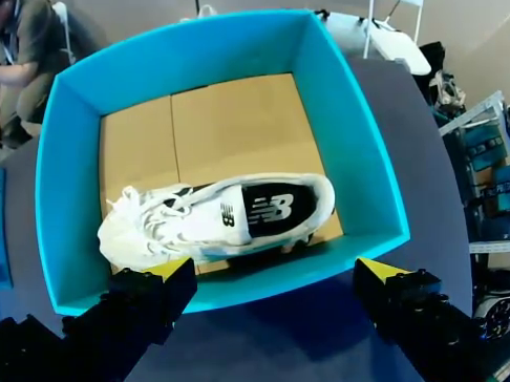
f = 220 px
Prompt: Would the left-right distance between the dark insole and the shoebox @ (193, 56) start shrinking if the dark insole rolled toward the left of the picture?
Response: yes

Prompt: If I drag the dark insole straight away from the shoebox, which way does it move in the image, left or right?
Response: right

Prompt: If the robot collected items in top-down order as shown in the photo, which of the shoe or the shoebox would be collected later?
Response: the shoe

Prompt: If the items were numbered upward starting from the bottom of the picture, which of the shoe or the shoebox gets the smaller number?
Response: the shoe

